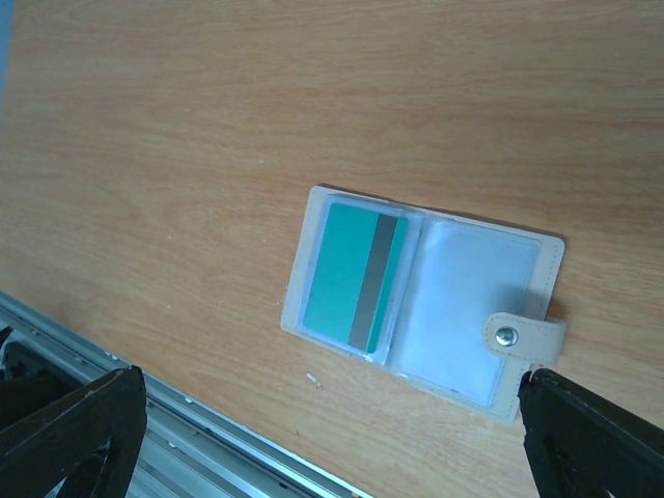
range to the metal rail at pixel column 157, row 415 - 36.1 cm.
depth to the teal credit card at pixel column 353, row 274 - 25.8 cm.
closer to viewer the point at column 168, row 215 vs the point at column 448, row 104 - The point at column 448, row 104.
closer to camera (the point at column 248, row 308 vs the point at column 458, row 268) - The point at column 458, row 268.
